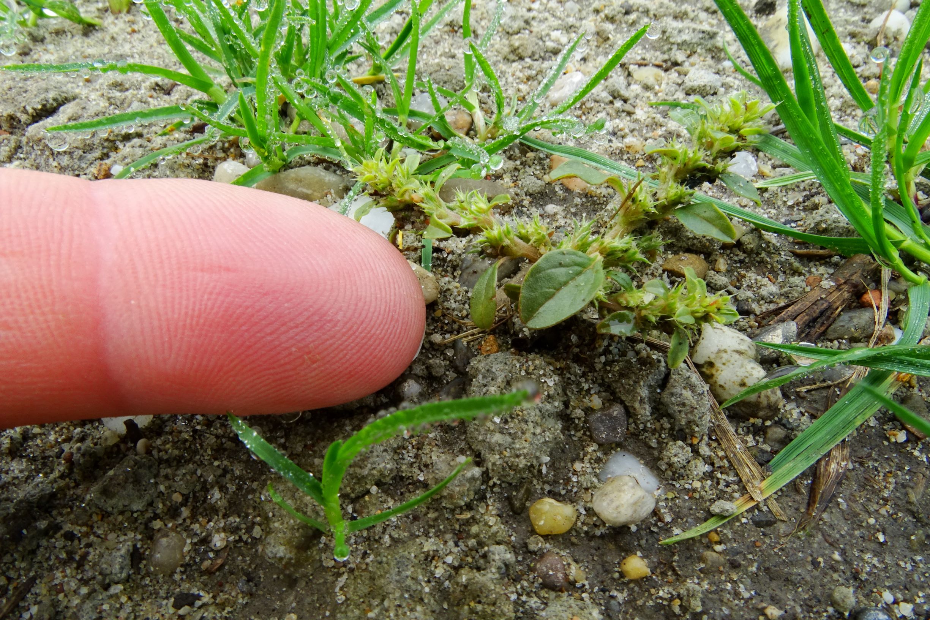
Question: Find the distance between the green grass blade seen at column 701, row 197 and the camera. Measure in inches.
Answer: 2.3 inches from the camera.

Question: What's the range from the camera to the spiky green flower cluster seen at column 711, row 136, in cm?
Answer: About 4.9 centimetres from the camera.

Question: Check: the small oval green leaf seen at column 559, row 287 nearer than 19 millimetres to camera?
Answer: No.

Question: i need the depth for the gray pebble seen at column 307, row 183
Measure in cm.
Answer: 6.1 centimetres, roughly.

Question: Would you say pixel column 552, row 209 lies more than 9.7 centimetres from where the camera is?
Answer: No.

